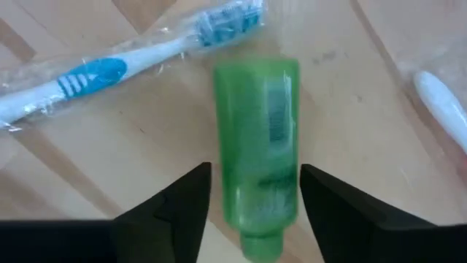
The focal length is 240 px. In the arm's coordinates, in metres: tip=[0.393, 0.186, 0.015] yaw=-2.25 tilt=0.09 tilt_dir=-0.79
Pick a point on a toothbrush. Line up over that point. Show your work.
Toothbrush: at (441, 102)
Spot straight below the gripper: (256, 173)
Offset right in the picture: about 0.096 m
Offset up in the picture: about 0.030 m
Picture right, in the arm's axes = (cos(yaw), sin(yaw)) = (cos(-2.25), sin(-2.25)) = (-0.628, -0.778)
Picture up, in the arm's axes = (-sin(yaw), cos(yaw)) = (0.778, -0.628)
Move = offset right * picture right + offset up * picture up = 0.096 * (-0.628, -0.778) + 0.030 * (0.778, -0.628) = (-0.037, -0.094) m
Goal = tip + move = (0.393, 0.186) + (-0.037, -0.094) = (0.356, 0.092) m
Distance to move = sqrt((-0.037)^2 + (-0.094)^2) = 0.101 m
Lined up before moving (within 0.02 m)? 0.101 >= 0.02, so no
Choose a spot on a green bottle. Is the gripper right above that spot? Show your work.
Green bottle: at (257, 81)
Spot straight below the gripper: (256, 173)
Offset right in the picture: about -0.002 m
Offset up in the picture: about 0.042 m
Picture right, in the arm's axes = (cos(yaw), sin(yaw)) = (cos(-2.25), sin(-2.25)) = (-0.628, -0.778)
Picture up, in the arm's axes = (-sin(yaw), cos(yaw)) = (0.778, -0.628)
Move = offset right * picture right + offset up * picture up = -0.002 * (-0.628, -0.778) + 0.042 * (0.778, -0.628) = (0.034, -0.025) m
Goal = tip + move = (0.393, 0.186) + (0.034, -0.025) = (0.427, 0.161) m
Distance to move = sqrt(0.034^2 + (-0.025)^2) = 0.042 m
Lined up (within 0.02 m)? 0.042 >= 0.02, so no
